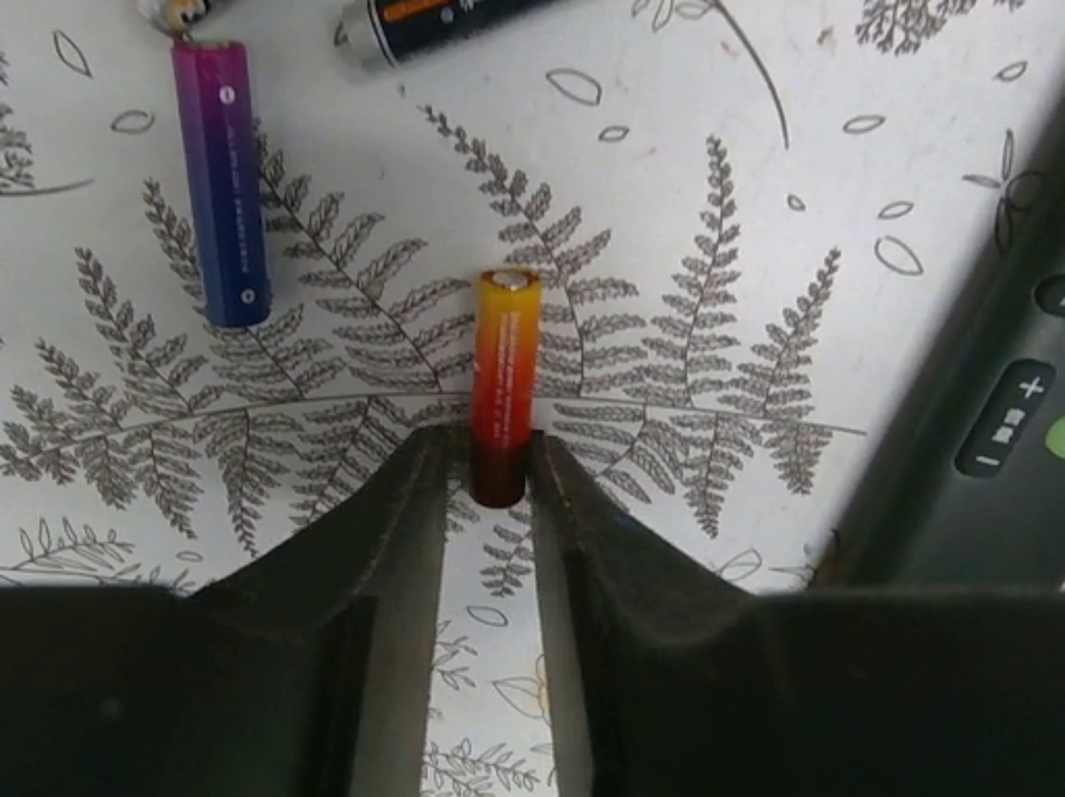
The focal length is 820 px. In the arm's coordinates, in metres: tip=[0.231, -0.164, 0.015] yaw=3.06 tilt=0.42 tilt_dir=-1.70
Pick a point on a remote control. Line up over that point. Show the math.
Remote control: at (1043, 414)
Going straight down, the gripper lands at: (487, 452)
Error right in the image ≈ 0.089 m
Error up in the image ≈ 0.017 m
Image right, in the arm's axes = (cos(yaw), sin(yaw)) = (cos(3.06), sin(3.06)) = (-0.997, 0.082)
Image up, in the arm's axes = (-sin(yaw), cos(yaw)) = (-0.082, -0.997)
Move = error right × image right + error up × image up = 0.089 × (-0.997, 0.082) + 0.017 × (-0.082, -0.997) = (-0.090, -0.010) m
Goal = tip + move = (0.231, -0.164) + (-0.090, -0.010) = (0.141, -0.174) m
Distance to move = √((-0.090)² + (-0.010)²) = 0.091 m
Already lined up (within 0.02 m)? 0.091 ≥ 0.02, so no
